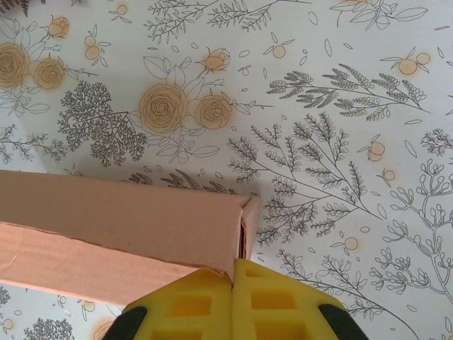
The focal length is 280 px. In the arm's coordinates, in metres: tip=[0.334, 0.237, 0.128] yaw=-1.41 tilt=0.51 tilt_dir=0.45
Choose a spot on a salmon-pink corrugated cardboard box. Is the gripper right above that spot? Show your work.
Salmon-pink corrugated cardboard box: at (90, 239)
Where the gripper would land: (253, 228)
Offset right in the picture ≈ -0.054 m
Offset up in the picture ≈ 0.012 m (measured parallel to the ground, though from here the point appears below the landing spot)
Picture right, in the arm's axes = (cos(yaw), sin(yaw)) = (cos(-1.41), sin(-1.41)) = (0.160, -0.987)
Picture up, in the arm's axes = (-sin(yaw), cos(yaw)) = (0.987, 0.160)
Move = offset right × picture right + offset up × picture up = -0.054 × (0.160, -0.987) + 0.012 × (0.987, 0.160) = (0.003, 0.055) m
Target = tip + move = (0.334, 0.237) + (0.003, 0.055) = (0.337, 0.292) m
Distance to move = √(0.003² + 0.055²) = 0.055 m
Lined up (within 0.02 m)? 0.055 ≥ 0.02, so no
